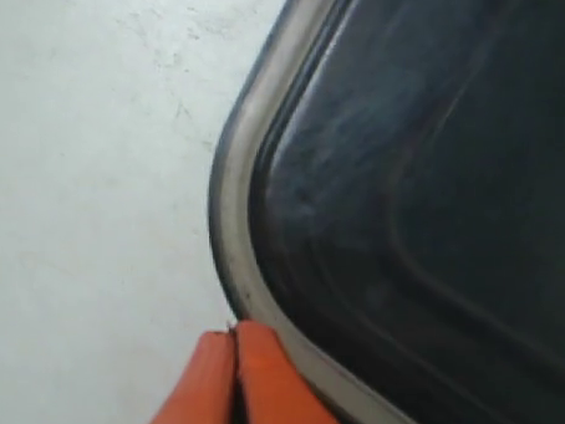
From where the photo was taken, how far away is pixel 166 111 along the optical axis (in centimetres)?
22.9

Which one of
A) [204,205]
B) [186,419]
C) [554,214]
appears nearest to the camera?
[186,419]

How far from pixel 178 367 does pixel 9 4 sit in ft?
0.57

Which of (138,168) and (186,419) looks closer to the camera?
(186,419)

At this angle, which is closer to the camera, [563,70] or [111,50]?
[563,70]

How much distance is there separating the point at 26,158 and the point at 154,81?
0.07 meters

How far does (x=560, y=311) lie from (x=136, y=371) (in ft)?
0.47

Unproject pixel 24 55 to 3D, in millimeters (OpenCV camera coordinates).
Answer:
(-111, -67, 257)

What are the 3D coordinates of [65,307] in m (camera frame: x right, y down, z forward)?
(-0.087, 0.039, 0.241)

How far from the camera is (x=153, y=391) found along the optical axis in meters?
0.22

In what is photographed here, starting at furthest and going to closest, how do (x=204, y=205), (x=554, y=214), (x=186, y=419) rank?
(x=204, y=205) → (x=554, y=214) → (x=186, y=419)

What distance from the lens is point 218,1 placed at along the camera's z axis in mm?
223

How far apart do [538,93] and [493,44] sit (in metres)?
0.02

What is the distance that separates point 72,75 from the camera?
0.810 feet

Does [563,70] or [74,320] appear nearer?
[563,70]

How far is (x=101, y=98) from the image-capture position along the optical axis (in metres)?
0.24

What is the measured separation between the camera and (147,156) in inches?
9.09

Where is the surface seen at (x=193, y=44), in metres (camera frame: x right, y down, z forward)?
(-0.033, -0.062, 0.226)

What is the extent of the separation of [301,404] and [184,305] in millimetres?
139

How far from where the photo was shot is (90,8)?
9.66 inches

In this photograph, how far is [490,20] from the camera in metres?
0.18

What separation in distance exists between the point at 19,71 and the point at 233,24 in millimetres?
103

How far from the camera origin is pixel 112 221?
235 mm
